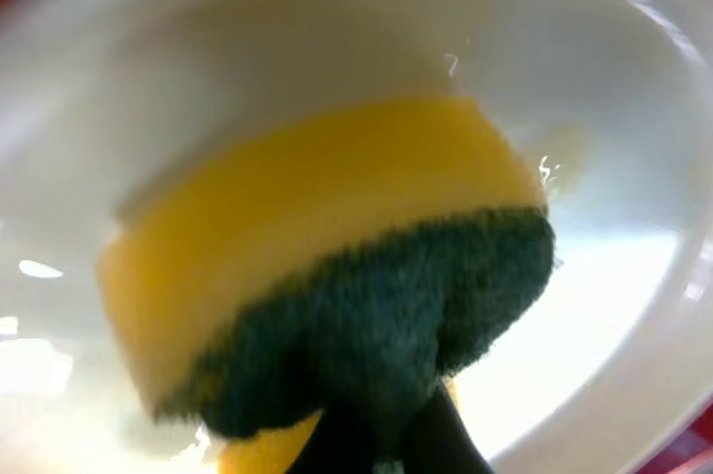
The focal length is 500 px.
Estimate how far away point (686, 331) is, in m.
0.146
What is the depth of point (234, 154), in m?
0.077
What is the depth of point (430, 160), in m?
0.079
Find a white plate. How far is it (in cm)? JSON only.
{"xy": [641, 42], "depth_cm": 8.8}
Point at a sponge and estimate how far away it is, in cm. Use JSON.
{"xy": [319, 274], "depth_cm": 7.4}
